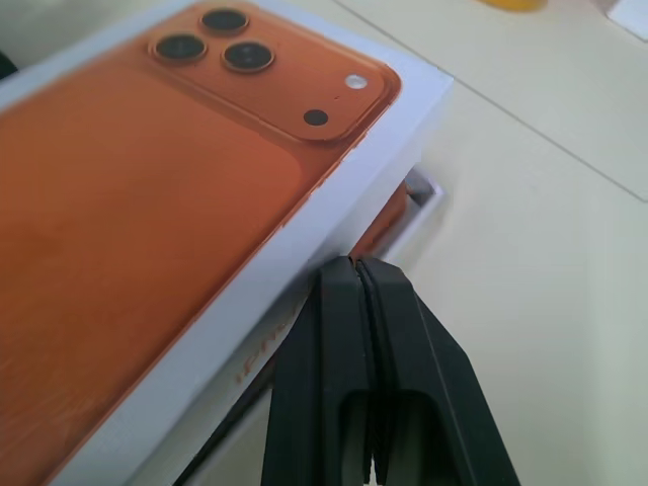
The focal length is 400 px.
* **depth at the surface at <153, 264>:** 8.0 cm
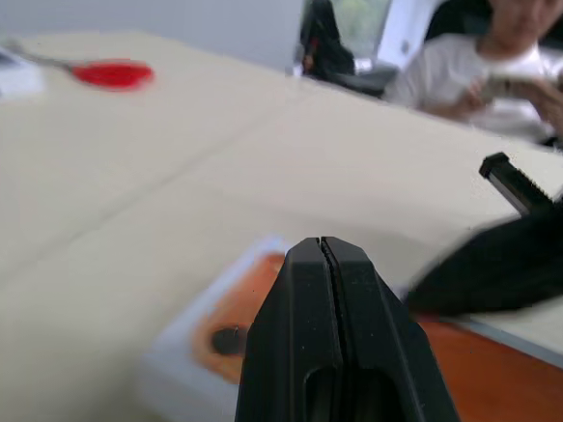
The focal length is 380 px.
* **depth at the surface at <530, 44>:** 85.3 cm
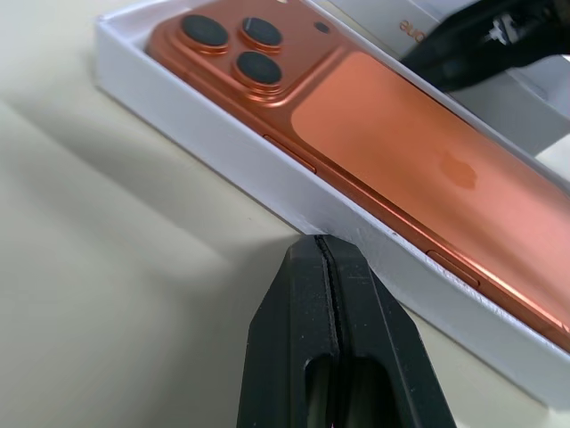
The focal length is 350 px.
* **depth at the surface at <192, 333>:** 8.2 cm
